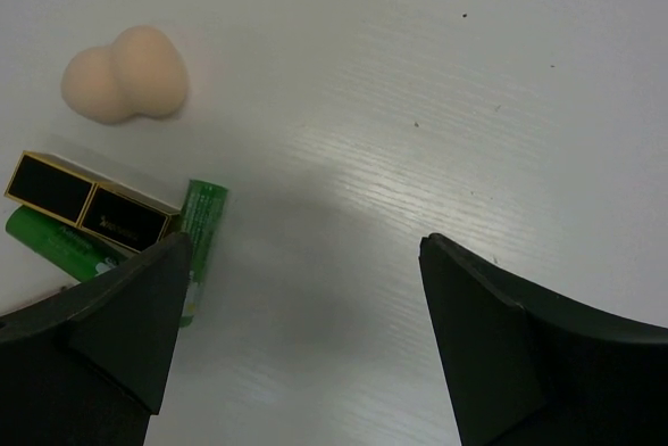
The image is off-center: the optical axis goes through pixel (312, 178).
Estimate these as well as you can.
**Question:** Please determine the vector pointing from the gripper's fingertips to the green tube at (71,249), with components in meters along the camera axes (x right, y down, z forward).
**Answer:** (-0.107, 0.011, 0.052)

